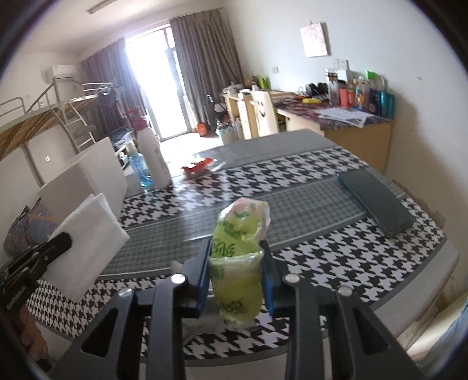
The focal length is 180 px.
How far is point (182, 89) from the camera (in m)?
3.129
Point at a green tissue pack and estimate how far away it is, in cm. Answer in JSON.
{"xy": [238, 257], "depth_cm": 9.5}
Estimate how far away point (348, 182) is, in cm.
26.9
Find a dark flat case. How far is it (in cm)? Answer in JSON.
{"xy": [377, 202], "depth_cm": 21.8}
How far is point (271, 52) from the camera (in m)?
1.607
